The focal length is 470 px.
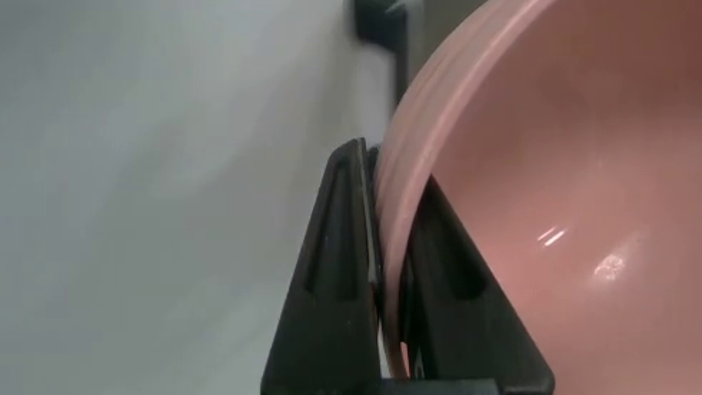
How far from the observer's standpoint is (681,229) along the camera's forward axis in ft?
0.533

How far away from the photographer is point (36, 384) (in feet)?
0.620

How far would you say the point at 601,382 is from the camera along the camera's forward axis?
0.156 m

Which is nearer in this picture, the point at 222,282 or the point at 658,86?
the point at 658,86

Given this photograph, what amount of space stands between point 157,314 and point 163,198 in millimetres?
53

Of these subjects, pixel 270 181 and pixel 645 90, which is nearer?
pixel 645 90

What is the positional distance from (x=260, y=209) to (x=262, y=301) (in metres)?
0.062

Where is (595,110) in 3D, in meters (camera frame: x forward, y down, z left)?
(0.152, -0.028, -0.079)

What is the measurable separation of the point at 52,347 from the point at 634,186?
9.15 inches

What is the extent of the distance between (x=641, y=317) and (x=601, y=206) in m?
0.040

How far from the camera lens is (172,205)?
0.638 feet

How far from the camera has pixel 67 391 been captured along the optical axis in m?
0.194

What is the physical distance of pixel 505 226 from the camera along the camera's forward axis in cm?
15.8

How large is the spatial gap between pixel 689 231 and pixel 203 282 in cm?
19.5

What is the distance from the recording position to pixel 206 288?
219 millimetres

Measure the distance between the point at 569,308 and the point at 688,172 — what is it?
6.2cm

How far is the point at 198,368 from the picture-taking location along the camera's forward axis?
0.806ft

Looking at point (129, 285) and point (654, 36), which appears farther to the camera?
point (129, 285)

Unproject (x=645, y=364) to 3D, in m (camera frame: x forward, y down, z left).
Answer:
(0.158, 0.056, -0.098)

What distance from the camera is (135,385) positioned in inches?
8.59

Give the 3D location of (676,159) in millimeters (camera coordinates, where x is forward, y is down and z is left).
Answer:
(160, -13, -111)
